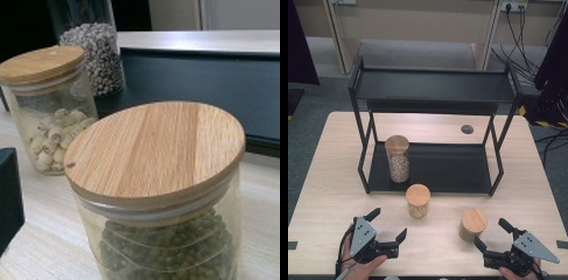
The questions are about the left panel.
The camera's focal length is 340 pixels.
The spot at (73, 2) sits 35.7 cm from the camera.
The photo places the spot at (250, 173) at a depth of 25.9 cm.
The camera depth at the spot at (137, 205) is 11.7 cm.
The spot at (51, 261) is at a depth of 21.3 cm.
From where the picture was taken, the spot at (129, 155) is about 13.8 cm away.
